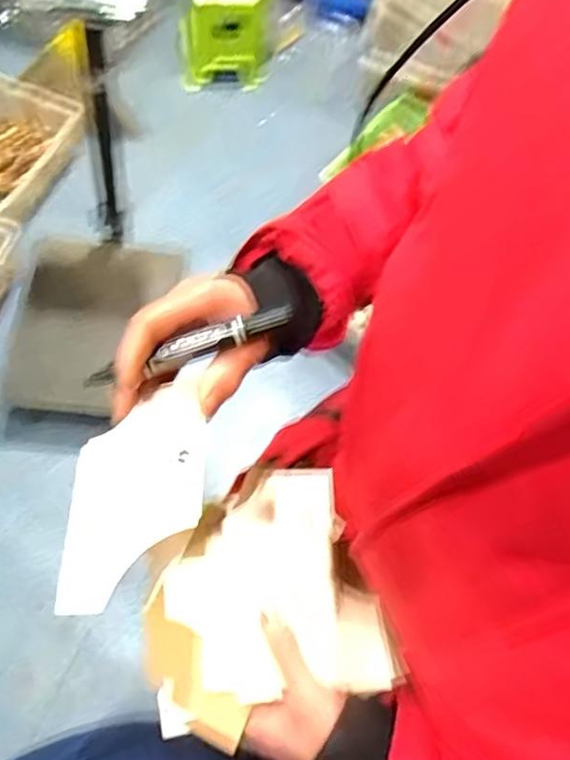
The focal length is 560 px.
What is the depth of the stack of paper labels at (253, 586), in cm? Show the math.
Edges: (255, 468), (337, 692)
Actual span ≈ 16.1 cm
Span in the image = sqrt((337 - 255)^2 + (692 - 468)^2) = 239 px
Depth = focal length * actual span / span in the image = 560 * 16.1 / 239 = 37.7 cm
